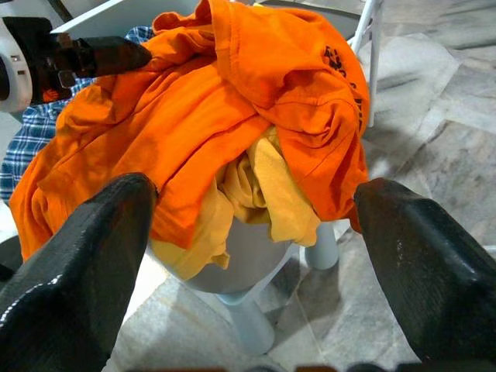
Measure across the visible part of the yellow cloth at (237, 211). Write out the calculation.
Physical size ≈ 12.4 cm
Edge pixels: (154, 252), (295, 184)
Size in pixels = √((295 − 154)² + (252 − 184)²) = 157 px
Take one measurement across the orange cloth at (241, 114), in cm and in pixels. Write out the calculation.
Physical size ≈ 31.4 cm
Edge pixels: (39, 153), (367, 90)
Size in pixels = √((367 − 39)² + (153 − 90)²) = 334 px
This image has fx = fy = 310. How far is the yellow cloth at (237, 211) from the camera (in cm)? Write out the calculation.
Distance = focal length × physical size / size in pixels = 310 × 12.4 / 157 = 24.5 cm
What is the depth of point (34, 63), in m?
0.210
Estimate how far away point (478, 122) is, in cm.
103.4
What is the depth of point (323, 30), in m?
0.308
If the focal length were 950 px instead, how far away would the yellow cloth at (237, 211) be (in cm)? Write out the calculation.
Distance = focal length × physical size / size in pixels = 950 × 12.4 / 157 = 75.0 cm
